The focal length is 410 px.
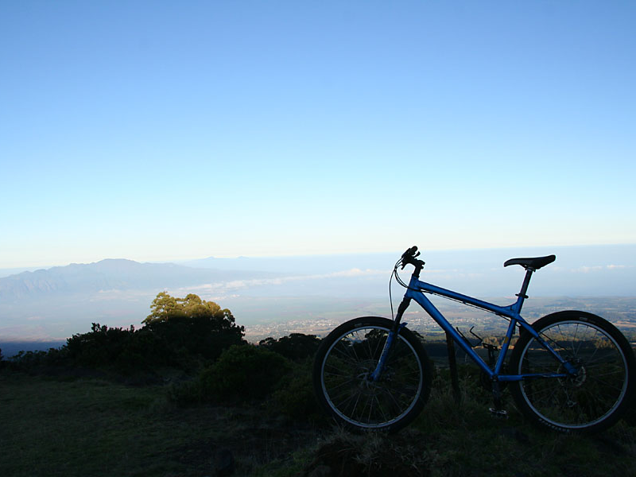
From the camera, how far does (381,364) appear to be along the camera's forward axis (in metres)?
3.89

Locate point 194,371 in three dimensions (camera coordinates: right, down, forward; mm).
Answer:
(-4352, 4706, 14316)

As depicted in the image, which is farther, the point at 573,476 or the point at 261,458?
the point at 261,458

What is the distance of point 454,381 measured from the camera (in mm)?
4536

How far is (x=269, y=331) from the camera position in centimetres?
3460

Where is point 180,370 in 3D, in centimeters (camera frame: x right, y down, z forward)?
(-481, 461, 1419)

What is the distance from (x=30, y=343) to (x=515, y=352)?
58429mm

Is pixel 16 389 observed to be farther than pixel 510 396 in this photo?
Yes

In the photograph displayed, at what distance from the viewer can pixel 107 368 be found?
518 inches

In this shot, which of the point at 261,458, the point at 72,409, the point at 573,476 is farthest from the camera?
the point at 72,409

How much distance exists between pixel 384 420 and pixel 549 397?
5.32 ft

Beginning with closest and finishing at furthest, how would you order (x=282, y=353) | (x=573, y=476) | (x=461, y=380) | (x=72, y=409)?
(x=573, y=476) < (x=461, y=380) < (x=72, y=409) < (x=282, y=353)

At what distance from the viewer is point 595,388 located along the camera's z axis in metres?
3.82

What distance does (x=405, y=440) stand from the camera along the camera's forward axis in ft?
12.2

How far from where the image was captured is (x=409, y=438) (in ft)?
12.5

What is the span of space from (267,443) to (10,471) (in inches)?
117

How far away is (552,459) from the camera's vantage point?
3329 mm

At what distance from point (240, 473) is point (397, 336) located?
2.14m

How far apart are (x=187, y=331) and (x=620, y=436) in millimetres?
18391

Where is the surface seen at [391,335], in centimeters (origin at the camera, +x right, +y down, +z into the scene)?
(70, 93, 392)

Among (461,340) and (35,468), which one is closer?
(461,340)

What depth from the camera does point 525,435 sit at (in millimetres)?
3765

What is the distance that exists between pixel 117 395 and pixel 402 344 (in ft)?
26.4
